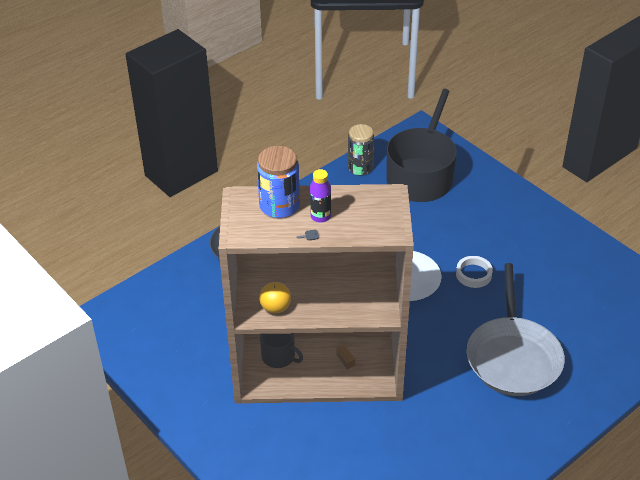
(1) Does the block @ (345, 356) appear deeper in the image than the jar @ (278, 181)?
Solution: yep
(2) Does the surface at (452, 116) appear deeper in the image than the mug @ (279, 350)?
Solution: yep
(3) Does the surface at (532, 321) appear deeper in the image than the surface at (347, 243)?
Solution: yep
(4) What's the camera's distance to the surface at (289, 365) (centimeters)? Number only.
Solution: 275
